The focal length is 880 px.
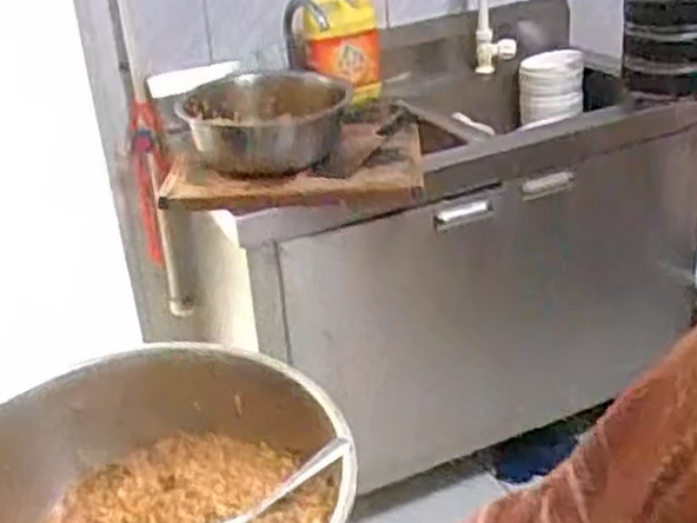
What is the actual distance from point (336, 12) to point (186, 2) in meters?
0.291

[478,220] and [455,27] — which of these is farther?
[455,27]

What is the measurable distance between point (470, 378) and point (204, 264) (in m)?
0.578

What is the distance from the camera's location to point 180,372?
833mm

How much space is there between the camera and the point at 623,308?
182.9 centimetres

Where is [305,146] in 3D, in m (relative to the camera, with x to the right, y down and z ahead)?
(-0.067, -0.179, 1.370)

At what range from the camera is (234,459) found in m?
0.811

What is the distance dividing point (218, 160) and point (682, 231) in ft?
3.333

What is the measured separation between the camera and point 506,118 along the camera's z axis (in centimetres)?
187.6

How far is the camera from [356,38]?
1669 millimetres

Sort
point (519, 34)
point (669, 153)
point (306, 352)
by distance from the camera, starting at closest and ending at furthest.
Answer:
1. point (306, 352)
2. point (669, 153)
3. point (519, 34)

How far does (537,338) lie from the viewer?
5.838 ft

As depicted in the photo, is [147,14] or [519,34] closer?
[147,14]

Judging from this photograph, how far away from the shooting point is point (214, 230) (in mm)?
1449

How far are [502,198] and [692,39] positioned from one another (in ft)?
1.542

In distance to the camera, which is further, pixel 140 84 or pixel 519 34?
pixel 519 34

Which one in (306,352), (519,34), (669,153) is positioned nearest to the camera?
(306,352)

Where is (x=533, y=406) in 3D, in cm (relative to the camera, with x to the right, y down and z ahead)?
(37.6, 29.5, 183.5)

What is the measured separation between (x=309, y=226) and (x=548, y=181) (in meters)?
0.490

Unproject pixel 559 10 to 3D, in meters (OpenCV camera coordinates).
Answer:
(0.498, -0.594, 2.094)

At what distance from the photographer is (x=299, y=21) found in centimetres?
161.3

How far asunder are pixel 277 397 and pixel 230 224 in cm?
58.5

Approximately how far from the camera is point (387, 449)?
1736 mm
